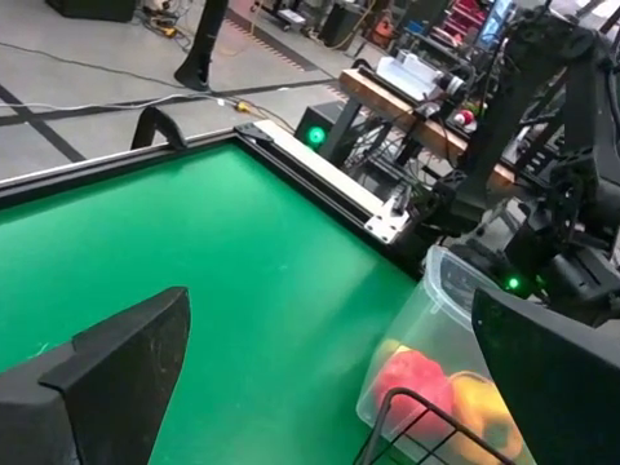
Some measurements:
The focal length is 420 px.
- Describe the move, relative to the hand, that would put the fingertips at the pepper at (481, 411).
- Right by 147 millimeters / down by 210 millimeters / forward by 191 millimeters
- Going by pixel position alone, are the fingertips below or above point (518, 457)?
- Above
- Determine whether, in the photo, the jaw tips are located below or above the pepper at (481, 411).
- Above
